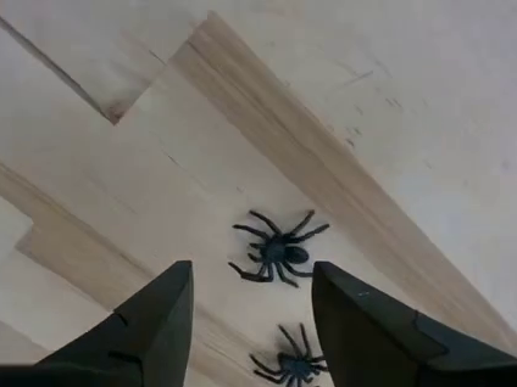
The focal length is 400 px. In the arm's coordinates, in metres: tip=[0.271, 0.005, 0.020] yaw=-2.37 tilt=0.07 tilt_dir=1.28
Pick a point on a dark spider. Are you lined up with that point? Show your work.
Dark spider: at (282, 254)
Where the gripper would land: (261, 240)
Offset right in the picture ≈ 0.007 m
Offset up in the picture ≈ -0.006 m
Picture right, in the arm's axes = (cos(yaw), sin(yaw)) = (cos(-2.37), sin(-2.37)) = (-0.717, -0.697)
Picture up, in the arm's axes = (-sin(yaw), cos(yaw)) = (0.697, -0.717)
Move = offset right · picture right + offset up · picture up = 0.007 · (-0.717, -0.697) + (-0.006) · (0.697, -0.717) = (-0.009, -0.001) m
New position = tip + move = (0.271, 0.005) + (-0.009, -0.001) = (0.262, 0.004) m
Distance to move = √((-0.009)² + (-0.001)²) = 0.009 m
Lined up (within 0.02 m)? 0.009 < 0.02, so yes
